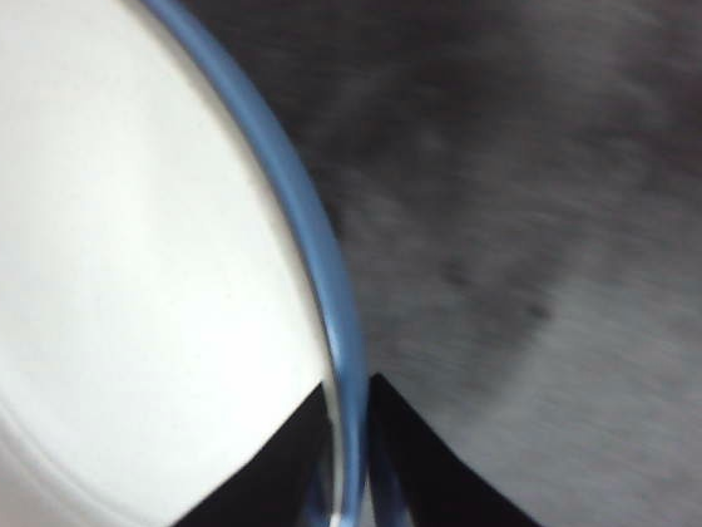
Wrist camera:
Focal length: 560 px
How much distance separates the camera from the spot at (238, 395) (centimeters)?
About 15.7 centimeters.
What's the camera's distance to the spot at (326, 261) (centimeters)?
10.4 centimeters from the camera.
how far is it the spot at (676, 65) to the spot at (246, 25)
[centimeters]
Roughly 11.8 centimeters in a straight line.
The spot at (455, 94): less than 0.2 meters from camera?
Yes.
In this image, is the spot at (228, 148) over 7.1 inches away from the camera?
No.
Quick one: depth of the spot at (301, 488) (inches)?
I'd say 3.1 inches.
